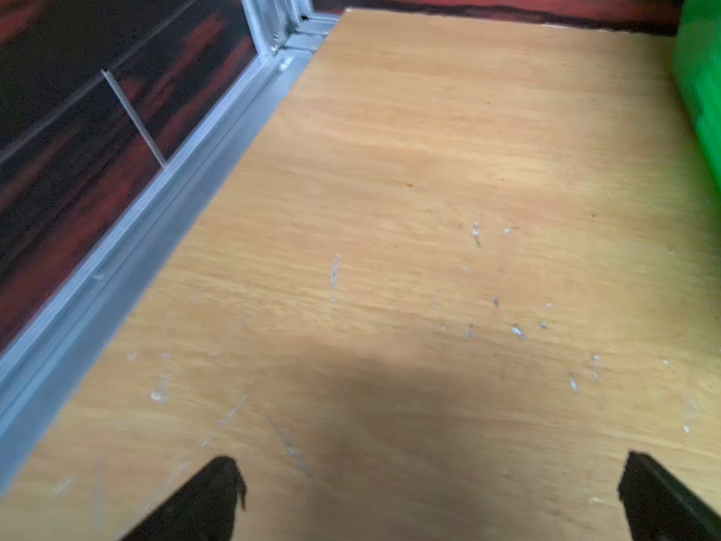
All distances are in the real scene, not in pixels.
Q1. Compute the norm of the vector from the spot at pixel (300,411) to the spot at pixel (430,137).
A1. 19 centimetres

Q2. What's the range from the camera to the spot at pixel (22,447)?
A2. 22 centimetres

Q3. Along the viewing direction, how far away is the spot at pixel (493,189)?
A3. 24 centimetres

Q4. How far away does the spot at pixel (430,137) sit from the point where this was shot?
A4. 27 centimetres

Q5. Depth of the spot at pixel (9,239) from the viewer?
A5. 28 centimetres

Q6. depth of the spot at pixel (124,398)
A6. 21 centimetres

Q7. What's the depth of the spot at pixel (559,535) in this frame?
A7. 14 centimetres

